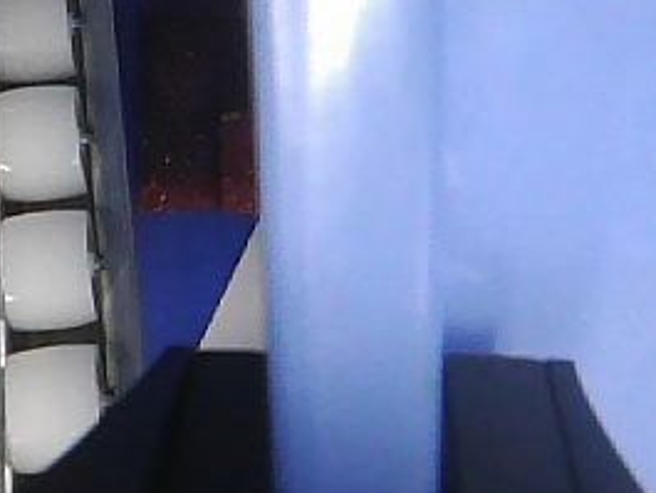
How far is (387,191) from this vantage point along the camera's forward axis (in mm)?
87

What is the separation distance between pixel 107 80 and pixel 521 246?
0.734 feet

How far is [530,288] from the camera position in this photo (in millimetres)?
150

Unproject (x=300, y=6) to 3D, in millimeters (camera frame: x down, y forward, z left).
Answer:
(-16, 79, 2)

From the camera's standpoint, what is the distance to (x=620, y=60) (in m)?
0.143

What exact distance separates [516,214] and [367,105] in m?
0.068

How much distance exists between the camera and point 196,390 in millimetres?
104

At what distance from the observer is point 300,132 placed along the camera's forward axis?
0.084 m

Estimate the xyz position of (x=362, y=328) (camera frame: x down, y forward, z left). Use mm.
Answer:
(6, 90, -3)

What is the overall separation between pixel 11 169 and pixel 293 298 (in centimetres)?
23.2

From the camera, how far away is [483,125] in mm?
144

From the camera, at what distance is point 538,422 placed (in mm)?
100

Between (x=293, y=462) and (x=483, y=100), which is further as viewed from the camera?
(x=483, y=100)

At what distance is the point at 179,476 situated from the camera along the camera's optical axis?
9.3 centimetres

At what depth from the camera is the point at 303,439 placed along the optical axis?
92 millimetres

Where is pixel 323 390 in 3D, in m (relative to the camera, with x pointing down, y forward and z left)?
(0.011, 0.091, 0.000)

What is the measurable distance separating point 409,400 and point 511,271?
0.059 meters

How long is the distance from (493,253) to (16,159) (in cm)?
19.0

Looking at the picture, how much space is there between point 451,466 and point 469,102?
5.9cm
